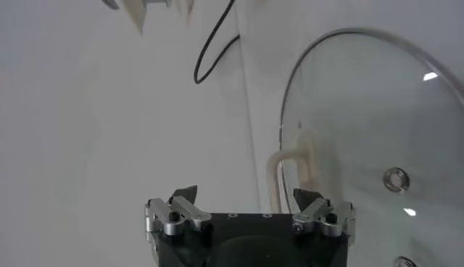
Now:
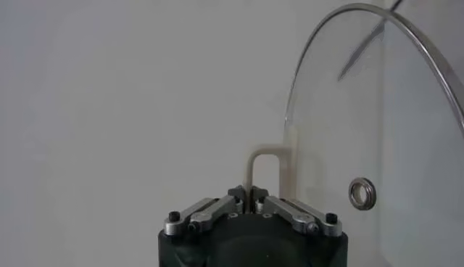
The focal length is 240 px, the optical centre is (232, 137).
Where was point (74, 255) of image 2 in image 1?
out of view
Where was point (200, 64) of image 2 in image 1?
[75, 76]
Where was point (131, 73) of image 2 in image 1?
[4, 89]
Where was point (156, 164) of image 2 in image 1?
[41, 173]
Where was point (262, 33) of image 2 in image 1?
[132, 45]
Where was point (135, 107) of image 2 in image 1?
[12, 121]
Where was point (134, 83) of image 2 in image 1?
[8, 98]
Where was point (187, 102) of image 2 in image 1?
[66, 112]
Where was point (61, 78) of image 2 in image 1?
out of view
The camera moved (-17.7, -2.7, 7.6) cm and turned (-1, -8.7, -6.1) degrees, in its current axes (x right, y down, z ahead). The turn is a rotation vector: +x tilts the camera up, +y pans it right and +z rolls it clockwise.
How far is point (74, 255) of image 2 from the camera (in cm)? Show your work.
Same point in image 1: out of view, so can't triangulate
Depth ≈ 50.8 cm
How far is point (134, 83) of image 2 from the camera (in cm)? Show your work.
Same point in image 1: (8, 98)
Lens distortion: small
With the camera's turn undone = (8, 98) rotated by (1, 8.7, 6.1) degrees = (72, 79)
Parallax in x = 72 − 134 = -62 px
Pixels from centre = 72 − 232 = -160 px
Depth = (focal length × move right − pixels from centre × move ahead) ÷ parallax = (240 × (-17.7) − (-160) × 7.6) ÷ (-62) = (-4248 − (-1216)) ÷ (-62) = -3032 ÷ (-62) = 48.9 cm
